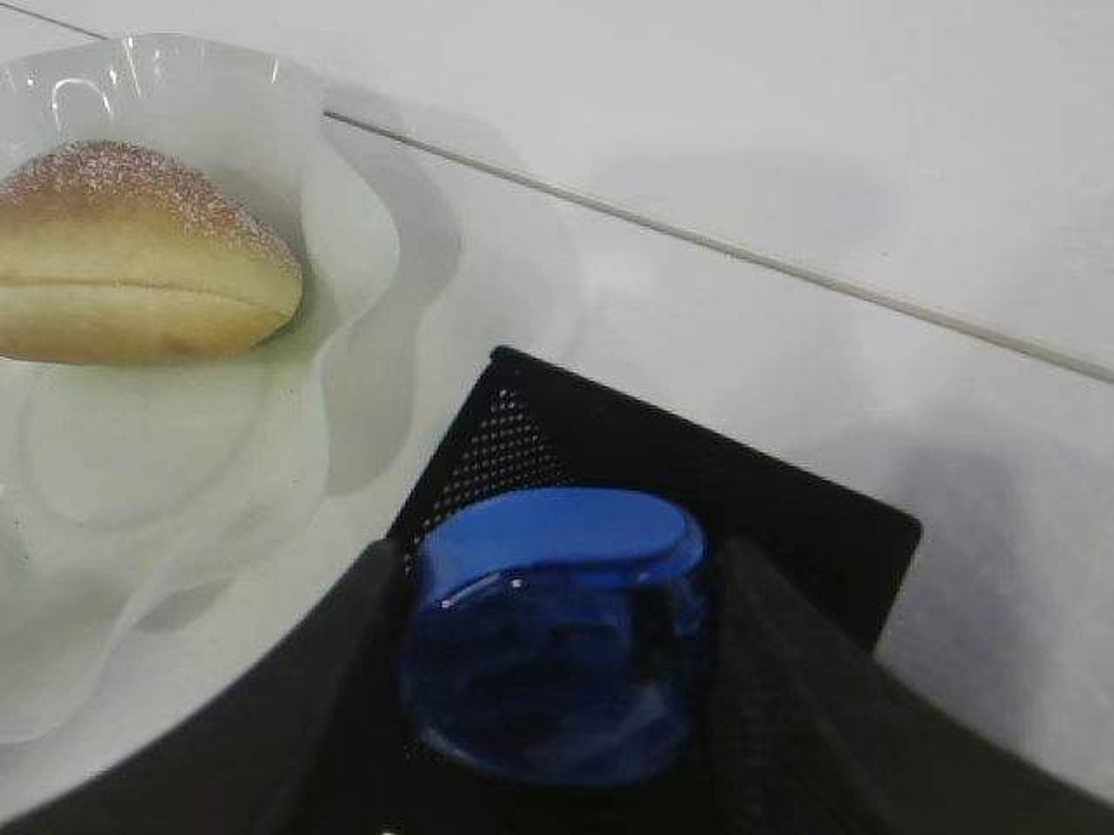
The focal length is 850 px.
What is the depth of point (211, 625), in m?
0.252
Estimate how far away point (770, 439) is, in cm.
23.9
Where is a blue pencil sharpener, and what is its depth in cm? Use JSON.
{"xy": [554, 651], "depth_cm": 10.0}
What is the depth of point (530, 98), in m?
0.311
